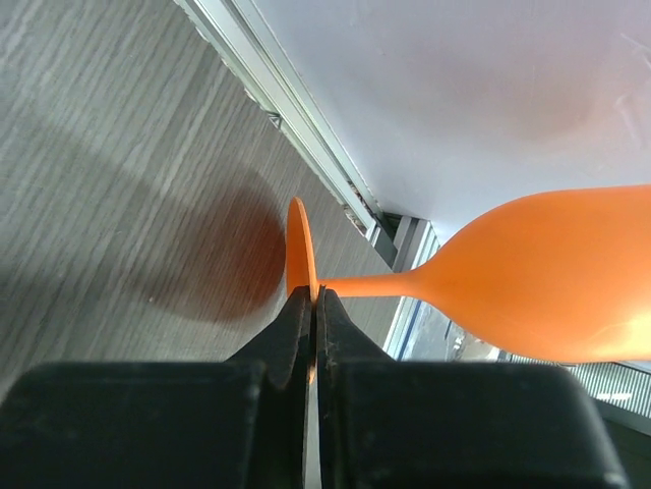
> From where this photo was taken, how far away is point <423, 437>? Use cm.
3.1 cm.
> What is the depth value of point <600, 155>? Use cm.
22.0 cm.
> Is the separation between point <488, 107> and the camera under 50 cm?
Yes.
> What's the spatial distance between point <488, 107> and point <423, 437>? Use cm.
22.4 cm.
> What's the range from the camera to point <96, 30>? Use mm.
101 mm.
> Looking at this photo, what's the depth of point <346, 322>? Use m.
0.106 m.
